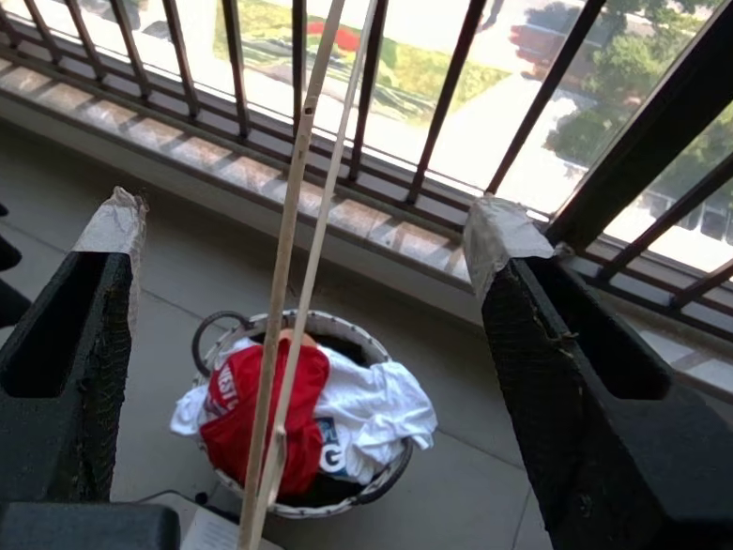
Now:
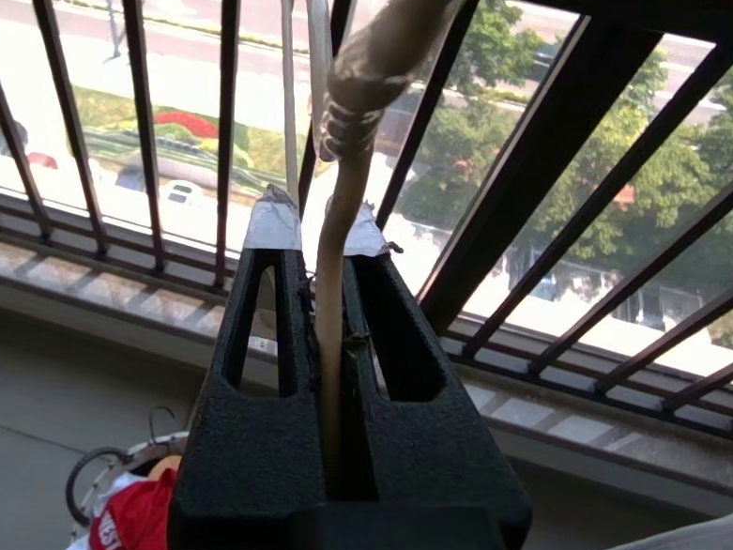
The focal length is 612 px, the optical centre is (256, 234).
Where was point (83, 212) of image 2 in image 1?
[230, 97]
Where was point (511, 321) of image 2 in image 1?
[652, 249]
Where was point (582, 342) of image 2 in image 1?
[732, 280]
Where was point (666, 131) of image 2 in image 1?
out of view
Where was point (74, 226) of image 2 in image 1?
[220, 110]
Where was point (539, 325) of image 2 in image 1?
[683, 256]
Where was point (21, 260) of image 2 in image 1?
[168, 137]
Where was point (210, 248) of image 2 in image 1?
[347, 142]
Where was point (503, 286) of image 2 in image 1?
[648, 214]
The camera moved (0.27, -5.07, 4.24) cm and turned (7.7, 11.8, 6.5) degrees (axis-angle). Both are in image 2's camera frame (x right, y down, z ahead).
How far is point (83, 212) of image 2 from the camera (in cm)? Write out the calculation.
In image 1: (230, 97)
Lens distortion: small
With the camera's turn undone = (230, 97) rotated by (-7.7, -11.8, -6.5) degrees = (92, 189)
Disparity in y = 189 - 212 = -23 px
Pixels from centre = 189 - 234 = -45 px
Depth = (focal length * move down - pixels from centre * move ahead) / disparity = (612 * (-5.07) - (-45) * 4.24) / (-23) = (-3102.84 - (-190.8)) / (-23) = -2912.04 / (-23) = 126.6 cm
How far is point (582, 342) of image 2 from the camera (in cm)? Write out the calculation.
In image 1: (732, 280)
Lens distortion: too large to triangulate
Depth ~ 110.2 cm
